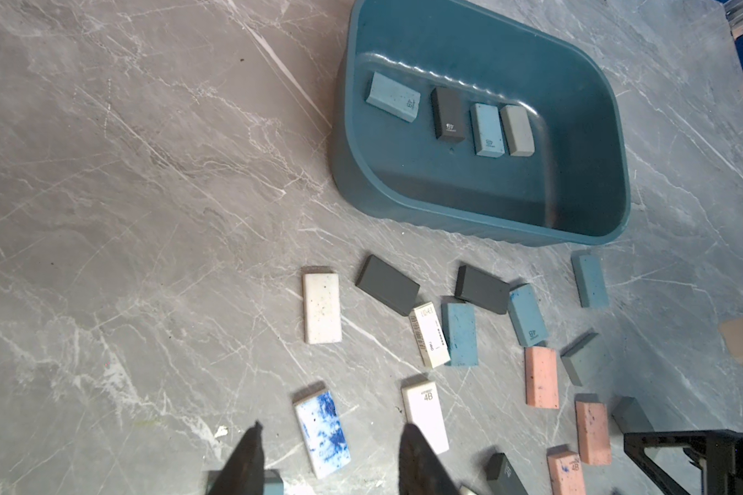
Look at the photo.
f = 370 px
Prompt: Which border of the frame, right or left, lies nearest the light blue eraser at (594, 298)?
Response: Right.

Prompt: With col = int(2 * x / width), which index would the dark teal tub at (553, 196) get, column 0 or column 1?
Response: Column 1.

Prompt: Would a small rightward shift of the gripper, as seen by the wrist camera, take it away from or toward the pale blue rectangular rubber eraser at (484, 114)?
Response: Toward.

Prompt: If you pull the light blue eraser at (594, 298) toward the centre of the photo, on which side of it are you, right or left?
Response: Left.

Prompt: Looking at a transparency of this image from its reverse side, is the pale blue rectangular rubber eraser at (484, 114) to the left or right?
Response: Left.

